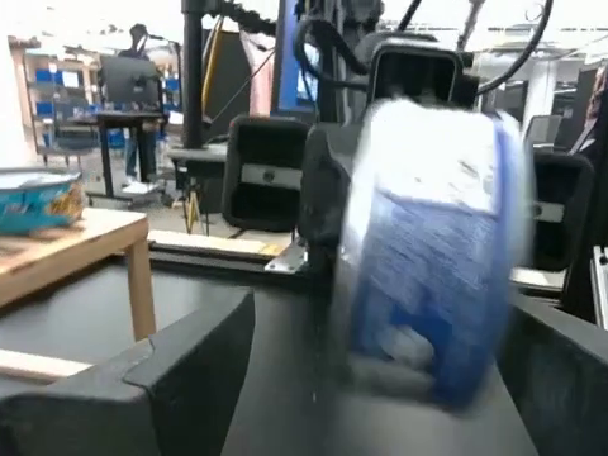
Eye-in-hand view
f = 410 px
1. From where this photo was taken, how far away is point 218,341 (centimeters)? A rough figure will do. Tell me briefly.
The camera sees point 218,341 at a depth of 8 cm.
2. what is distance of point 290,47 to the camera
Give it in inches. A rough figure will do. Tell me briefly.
The z-distance from the camera to point 290,47 is 36 in.
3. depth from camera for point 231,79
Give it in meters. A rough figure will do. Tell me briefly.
Seen from the camera, point 231,79 lies at a depth of 3.16 m.
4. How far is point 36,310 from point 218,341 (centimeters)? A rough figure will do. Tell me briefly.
Point 36,310 and point 218,341 sit about 57 cm from each other.
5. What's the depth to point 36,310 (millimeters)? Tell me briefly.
The camera sees point 36,310 at a depth of 543 mm.
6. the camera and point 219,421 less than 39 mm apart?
No.
